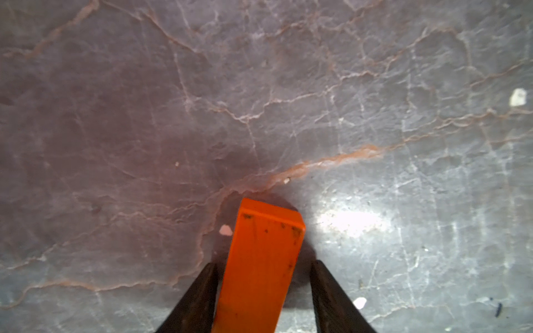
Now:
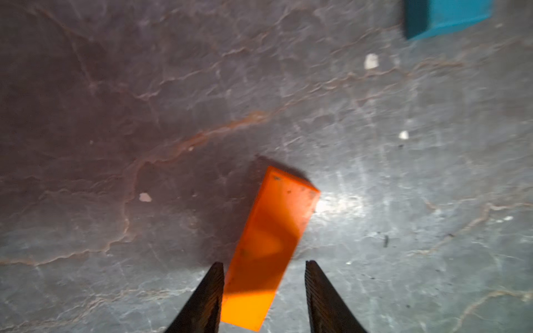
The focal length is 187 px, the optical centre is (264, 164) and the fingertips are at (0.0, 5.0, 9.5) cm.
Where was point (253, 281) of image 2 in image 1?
out of view
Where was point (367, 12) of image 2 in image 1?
[523, 39]
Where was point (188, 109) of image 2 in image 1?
[290, 136]
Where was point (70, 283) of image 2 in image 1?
[129, 314]
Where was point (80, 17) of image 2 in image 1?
[188, 26]
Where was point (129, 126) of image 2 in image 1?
[221, 150]
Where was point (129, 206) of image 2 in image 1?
[206, 238]
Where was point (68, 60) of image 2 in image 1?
[167, 72]
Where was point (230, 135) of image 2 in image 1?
[334, 170]
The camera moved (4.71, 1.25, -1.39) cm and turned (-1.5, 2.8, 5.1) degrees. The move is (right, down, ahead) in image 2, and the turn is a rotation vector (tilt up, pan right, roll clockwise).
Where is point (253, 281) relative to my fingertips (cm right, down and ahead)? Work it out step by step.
Match in image 1: out of view, so can't triangulate
Depth by eye ≈ 10.3 cm
Right of the camera ≈ -0.6 cm
Down from the camera ≈ 6.0 cm
From the fingertips = (right, down, depth) − fingertips = (-0.6, 6.0, 10.3) − (0.0, 5.0, 9.5) = (-0.6, 1.0, 0.8) cm
Between the fingers? maybe
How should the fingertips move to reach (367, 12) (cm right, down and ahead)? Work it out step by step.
Match in image 1: (523, 39)
Lens distortion: small
Without the rotation = (523, 39) rotated by (1.5, -2.8, -5.1) degrees = (491, 18)
Disparity in x = 491 − 367 = 124 px
Pixels from centre = 491 − 264 = 227 px
Depth = (focal length × move right − pixels from centre × move ahead) ÷ disparity = (187 × 4.71 − 227 × (-1.39)) ÷ 124 = (880.77 − (-315.53)) ÷ 124 = 1196.3 ÷ 124 = 9.6 cm
Right of the camera ≈ 5.3 cm
Down from the camera ≈ -7.3 cm
From the fingertips = (right, down, depth) − fingertips = (5.3, -7.3, 9.6) − (0.0, 5.0, 9.5) = (5.3, -12.3, 0.1) cm
Between the fingers? no
